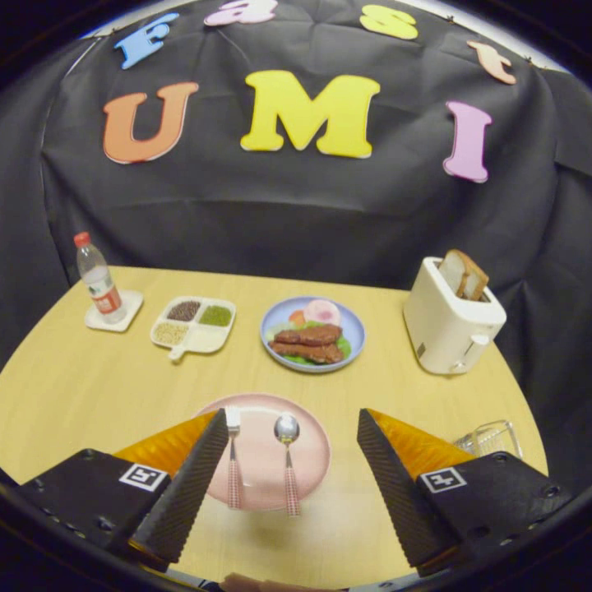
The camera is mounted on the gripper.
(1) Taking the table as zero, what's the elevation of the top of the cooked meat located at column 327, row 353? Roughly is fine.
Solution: 40 millimetres
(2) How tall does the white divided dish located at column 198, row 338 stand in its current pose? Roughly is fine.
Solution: 20 millimetres
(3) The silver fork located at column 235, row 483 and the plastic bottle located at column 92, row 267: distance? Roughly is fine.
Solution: 479 millimetres
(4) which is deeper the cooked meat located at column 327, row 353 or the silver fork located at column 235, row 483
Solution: the cooked meat
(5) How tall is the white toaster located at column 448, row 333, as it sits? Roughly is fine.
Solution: 182 millimetres
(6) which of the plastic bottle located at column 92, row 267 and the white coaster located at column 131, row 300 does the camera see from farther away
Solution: the white coaster
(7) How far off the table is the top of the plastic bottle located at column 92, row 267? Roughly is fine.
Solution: 226 millimetres
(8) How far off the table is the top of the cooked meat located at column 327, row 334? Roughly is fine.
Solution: 44 millimetres
